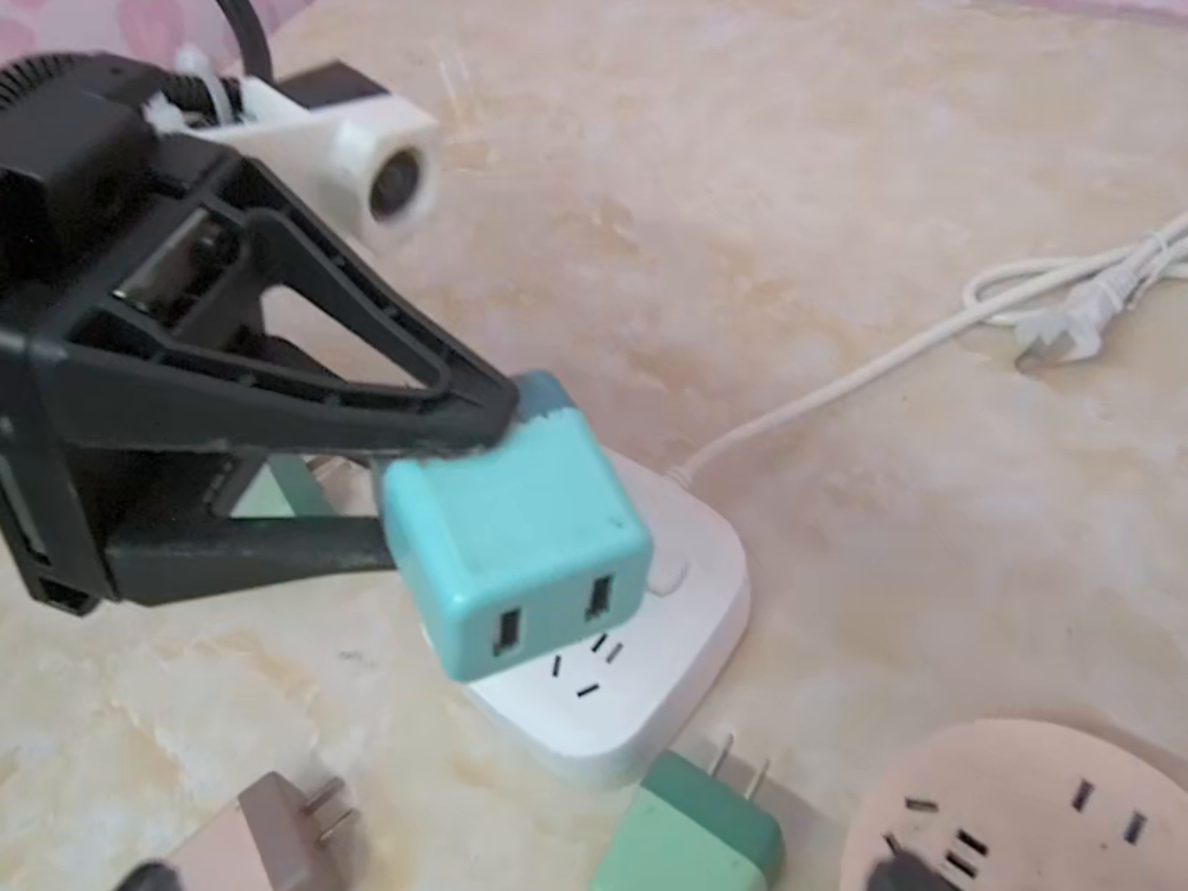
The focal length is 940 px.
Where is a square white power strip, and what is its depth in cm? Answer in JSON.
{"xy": [597, 700], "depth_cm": 29.7}
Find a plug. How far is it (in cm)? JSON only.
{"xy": [264, 880], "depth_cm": 29.2}
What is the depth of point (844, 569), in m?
0.334
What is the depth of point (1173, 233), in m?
0.374
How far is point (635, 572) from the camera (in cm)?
17.0
